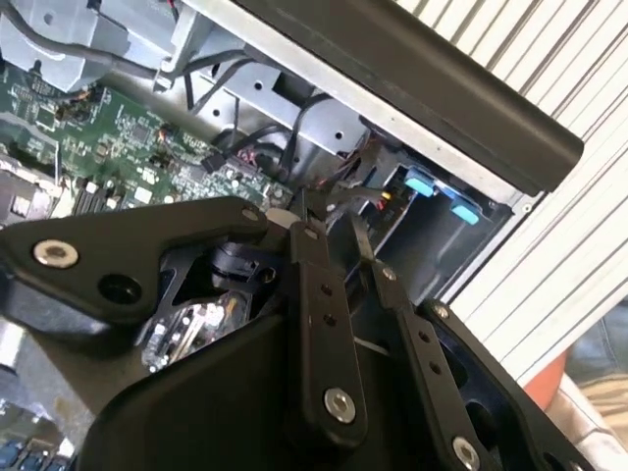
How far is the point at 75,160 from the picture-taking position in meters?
0.345

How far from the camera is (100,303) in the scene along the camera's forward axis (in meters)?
0.063

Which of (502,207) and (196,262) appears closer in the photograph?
(196,262)

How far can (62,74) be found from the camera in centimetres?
24.1

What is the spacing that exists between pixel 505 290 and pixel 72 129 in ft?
1.510

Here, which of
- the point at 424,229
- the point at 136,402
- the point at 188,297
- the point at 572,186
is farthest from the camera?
the point at 572,186

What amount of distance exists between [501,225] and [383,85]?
4.06 inches

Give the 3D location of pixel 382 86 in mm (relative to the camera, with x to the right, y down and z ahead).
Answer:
(33, -70, 181)

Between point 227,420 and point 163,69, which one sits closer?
point 227,420

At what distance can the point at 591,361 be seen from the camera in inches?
25.32

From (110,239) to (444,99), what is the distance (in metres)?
0.163

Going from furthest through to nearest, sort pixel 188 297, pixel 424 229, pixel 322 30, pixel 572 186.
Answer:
pixel 572 186 > pixel 424 229 > pixel 322 30 > pixel 188 297

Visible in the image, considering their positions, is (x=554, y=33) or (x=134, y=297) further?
(x=554, y=33)

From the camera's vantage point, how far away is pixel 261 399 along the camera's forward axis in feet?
0.221

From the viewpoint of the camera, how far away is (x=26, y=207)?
36.2 centimetres

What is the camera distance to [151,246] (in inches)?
3.11

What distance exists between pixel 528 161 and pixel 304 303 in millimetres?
166

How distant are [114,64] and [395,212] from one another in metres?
0.175

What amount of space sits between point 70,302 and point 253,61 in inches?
8.44

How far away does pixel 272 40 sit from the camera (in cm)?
17.3

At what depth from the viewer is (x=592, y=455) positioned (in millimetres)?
568

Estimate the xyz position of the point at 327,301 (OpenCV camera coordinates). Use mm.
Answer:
(3, 15, 88)

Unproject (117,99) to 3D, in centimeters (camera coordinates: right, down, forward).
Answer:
(-16.5, -11.4, 32.5)
